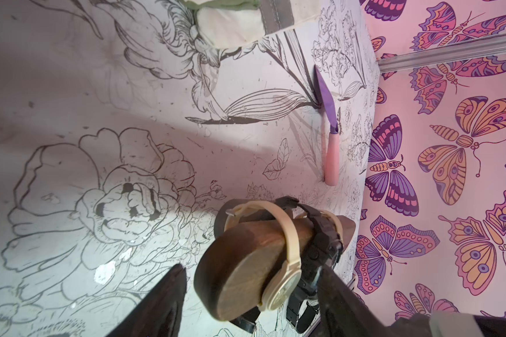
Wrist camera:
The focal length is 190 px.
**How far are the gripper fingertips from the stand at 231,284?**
Close to 1.1 cm.

